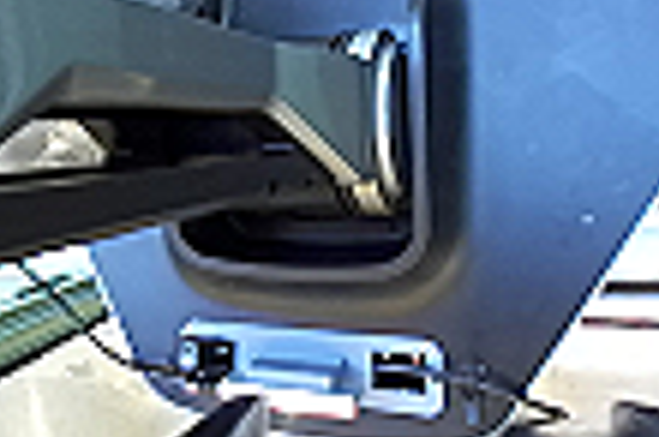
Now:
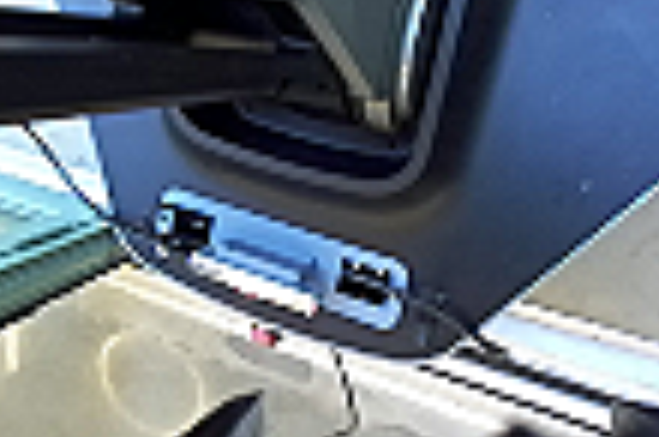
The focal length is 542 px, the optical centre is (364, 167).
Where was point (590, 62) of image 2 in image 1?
[553, 106]
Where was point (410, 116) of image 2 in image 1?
[402, 194]
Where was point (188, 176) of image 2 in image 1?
[202, 305]
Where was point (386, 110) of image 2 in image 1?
[376, 193]
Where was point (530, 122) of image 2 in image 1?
[515, 173]
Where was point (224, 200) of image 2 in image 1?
[243, 320]
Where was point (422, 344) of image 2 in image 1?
[473, 422]
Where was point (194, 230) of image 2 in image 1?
[219, 357]
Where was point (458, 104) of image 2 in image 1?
[444, 173]
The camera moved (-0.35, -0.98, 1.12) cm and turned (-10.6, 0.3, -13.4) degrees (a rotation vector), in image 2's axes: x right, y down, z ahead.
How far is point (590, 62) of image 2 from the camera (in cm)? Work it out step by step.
In image 1: (553, 106)
Lens distortion: small
Corrected for the turn = (553, 106) rotated by (10.6, -0.3, 13.4) degrees = (577, 50)
Shift in x = 577 - 590 = -13 px
Pixels from centre = 577 - 364 = 213 px
Depth = (focal length * move right - pixels from centre * move ahead) / shift = (542 * (-0.35) - 213 * 1.12) / (-13) = (-189.7 - 238.56) / (-13) = -428.26 / (-13) = 32.9 cm
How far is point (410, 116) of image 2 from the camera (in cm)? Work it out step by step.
In image 1: (402, 194)
Lens distortion: small
Corrected for the turn = (402, 194) rotated by (10.6, -0.3, 13.4) degrees = (404, 102)
Shift in y = 102 - 116 = -14 px
Pixels from centre = 102 - 167 = -65 px
Depth = (focal length * move down - pixels from centre * move ahead) / shift = (542 * (-0.98) - (-65) * 1.12) / (-14) = (-531.16 - (-72.8)) / (-14) = -458.36 / (-14) = 32.7 cm
